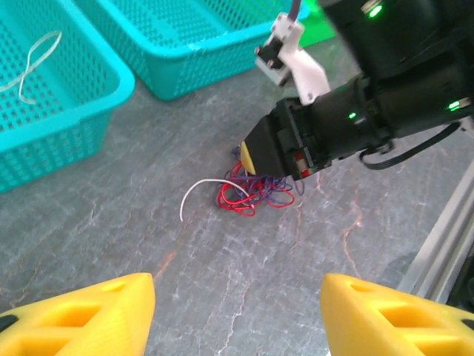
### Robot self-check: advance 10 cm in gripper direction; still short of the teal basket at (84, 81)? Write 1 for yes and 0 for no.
1

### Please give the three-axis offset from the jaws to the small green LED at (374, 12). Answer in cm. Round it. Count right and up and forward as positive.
[7, 8, 11]

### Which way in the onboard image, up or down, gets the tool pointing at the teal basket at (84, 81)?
up

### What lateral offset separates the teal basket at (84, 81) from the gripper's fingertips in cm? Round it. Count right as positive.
-16

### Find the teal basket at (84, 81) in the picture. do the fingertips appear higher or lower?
lower

